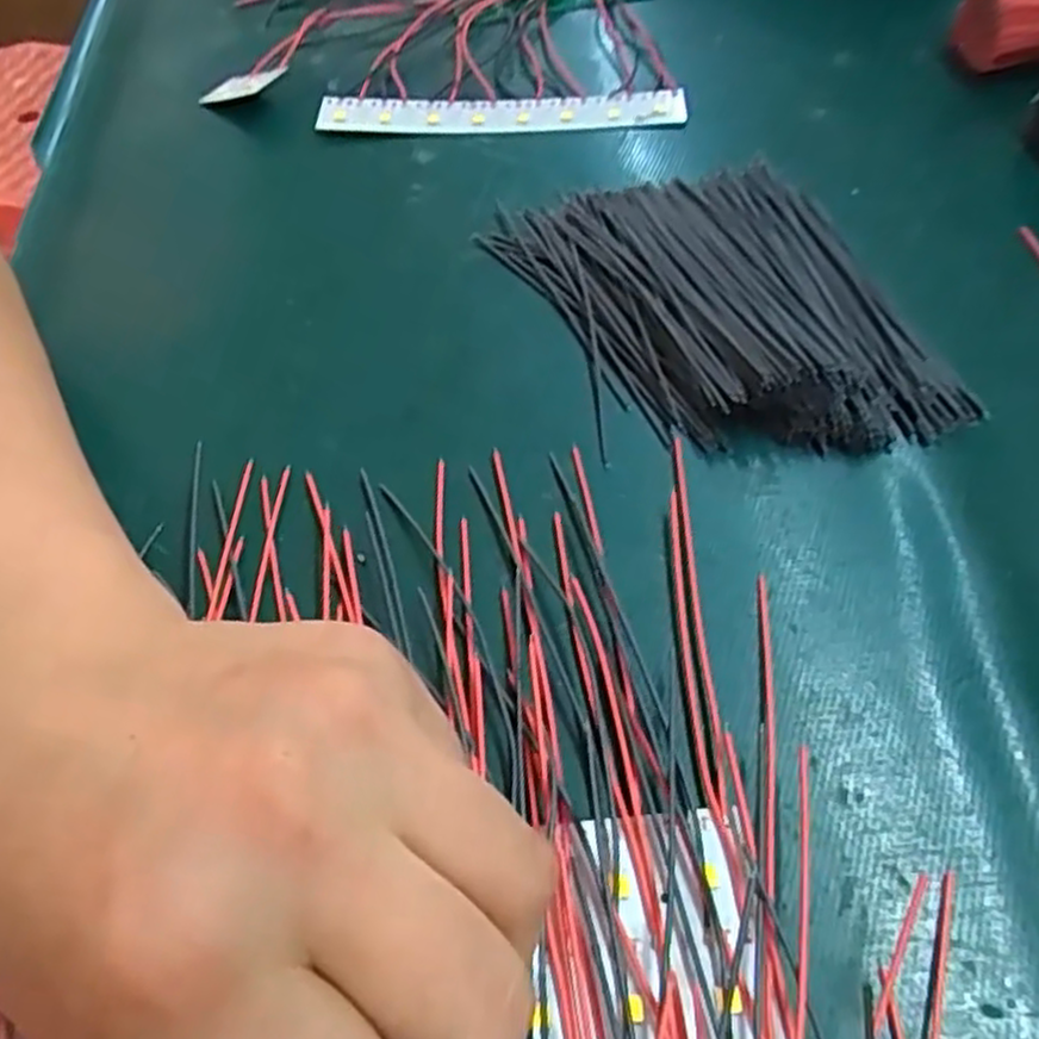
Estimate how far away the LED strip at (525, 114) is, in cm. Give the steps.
Edges: (316, 117), (686, 110)
True size ≈ 15.9 cm
Size in pixels = √((686 − 316)² + (117 − 110)²) = 370 px
Focal length ≈ 890 px
Depth = focal length × true size / size in pixels = 890 × 15.9 / 370 = 38.2 cm
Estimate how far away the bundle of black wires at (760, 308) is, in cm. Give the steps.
Edges: (477, 238), (981, 417)
True size ≈ 17.6 cm
Size in pixels = √((981 − 477)² + (417 − 238)²) = 535 px
Depth = focal length × true size / size in pixels = 890 × 17.6 / 535 = 29.3 cm
